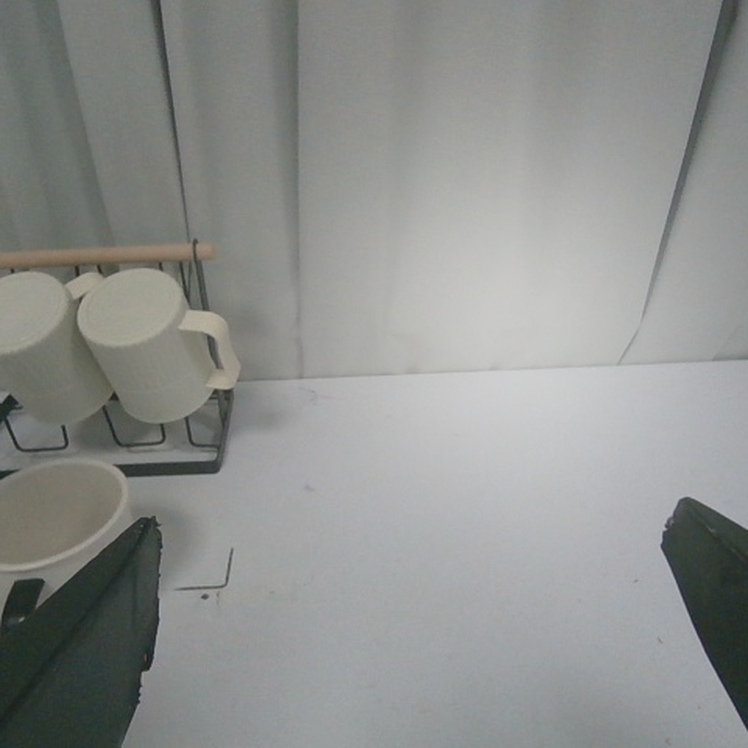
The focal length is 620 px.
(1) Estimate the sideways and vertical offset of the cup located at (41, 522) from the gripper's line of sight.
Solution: Left: 20.3 cm, down: 21.3 cm.
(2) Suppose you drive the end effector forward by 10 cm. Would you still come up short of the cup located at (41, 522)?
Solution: Yes.
